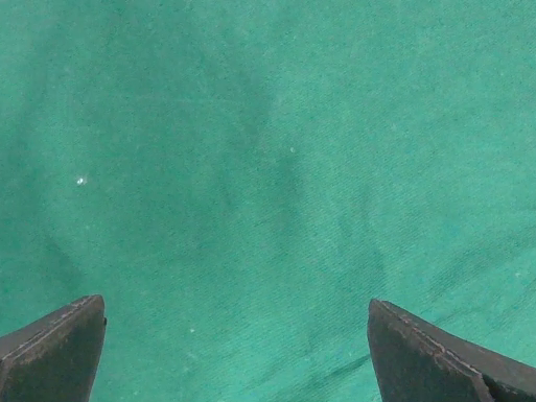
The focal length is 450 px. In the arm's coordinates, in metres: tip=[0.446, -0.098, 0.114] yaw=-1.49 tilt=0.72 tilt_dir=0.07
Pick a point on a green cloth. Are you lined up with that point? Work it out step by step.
Green cloth: pixel (237, 164)
Going straight down, the gripper lands at: (236, 261)
Error right in the picture ≈ 0.001 m
Error up in the picture ≈ 0.050 m
Picture right, in the arm's axes = (cos(yaw), sin(yaw)) = (cos(-1.49), sin(-1.49)) = (0.081, -0.997)
Picture up, in the arm's axes = (-sin(yaw), cos(yaw)) = (0.997, 0.081)
Move = error right × picture right + error up × picture up = 0.001 × (0.081, -0.997) + 0.050 × (0.997, 0.081) = (0.050, 0.003) m
Goal = tip + move = (0.446, -0.098) + (0.050, 0.003) = (0.496, -0.095) m
Distance to move = √(0.050² + 0.003²) = 0.050 m
Lined up (within 0.02 m)? 0.050 ≥ 0.02, so no
